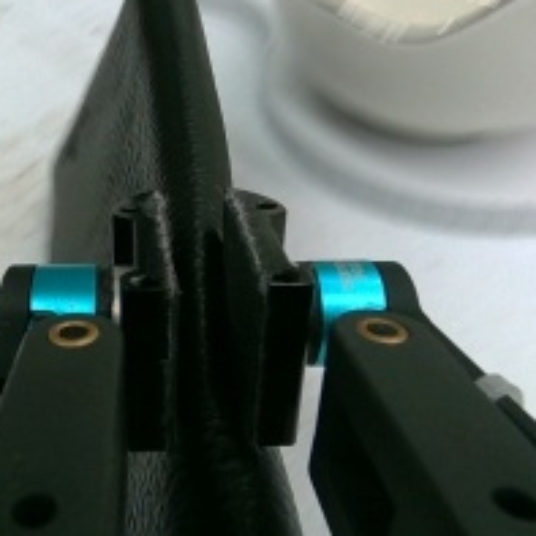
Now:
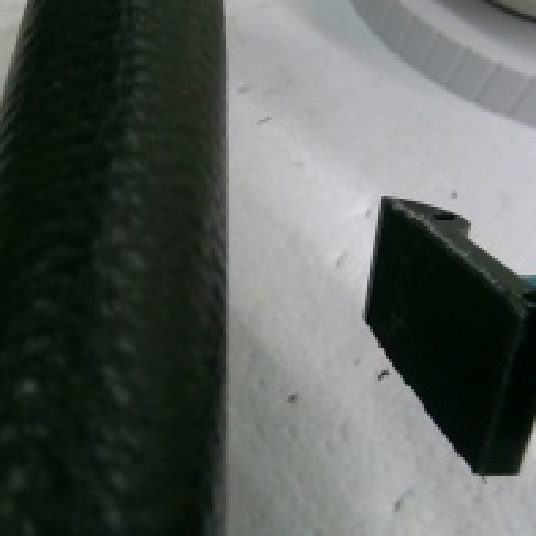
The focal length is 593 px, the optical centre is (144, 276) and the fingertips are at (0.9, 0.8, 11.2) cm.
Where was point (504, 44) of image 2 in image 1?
[377, 160]
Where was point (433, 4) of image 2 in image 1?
[323, 131]
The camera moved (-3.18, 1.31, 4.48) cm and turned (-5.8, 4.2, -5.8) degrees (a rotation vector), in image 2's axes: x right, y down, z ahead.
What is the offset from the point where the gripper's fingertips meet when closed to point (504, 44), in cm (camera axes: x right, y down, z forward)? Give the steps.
Same point in image 1: (377, 160)
Lens distortion: small
Without the rotation = (377, 160) rotated by (5.8, -4.2, 5.8) degrees = (346, 122)
Parallax in x = 346 − 504 = -158 px
Pixels from centre = 346 − 144 = 202 px
Depth = (focal length × move right − pixels from centre × move ahead) / parallax = (593 × (-3.18) − 202 × 4.48) / (-158) = (-1885.74 − 904.96) / (-158) = -2790.7 / (-158) = 17.7 cm
Right of the camera ≈ 10.9 cm
Down from the camera ≈ -7.0 cm
Offset = (right, down, depth) − fingertips = (10.9, -7.0, 17.7) − (0.9, 0.8, 11.2) = (10.0, -7.8, 6.5) cm
Is that point where the fingertips would close? no
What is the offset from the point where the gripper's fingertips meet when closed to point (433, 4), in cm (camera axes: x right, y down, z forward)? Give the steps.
Same point in image 1: (323, 131)
Lens distortion: small
Without the rotation = (323, 131) rotated by (5.8, -4.2, 5.8) degrees = (298, 86)
Parallax in x = 298 − 433 = -135 px
Pixels from centre = 298 − 144 = 154 px
Depth = (focal length × move right − pixels from centre × move ahead) / parallax = (593 × (-3.18) − 154 × 4.48) / (-135) = (-1885.74 − 689.92) / (-135) = -2575.66 / (-135) = 19.1 cm
Right of the camera ≈ 9.4 cm
Down from the camera ≈ -8.9 cm
Offset = (right, down, depth) − fingertips = (9.4, -8.9, 19.1) − (0.9, 0.8, 11.2) = (8.5, -9.7, 7.9) cm
Is that point where the fingertips would close? no
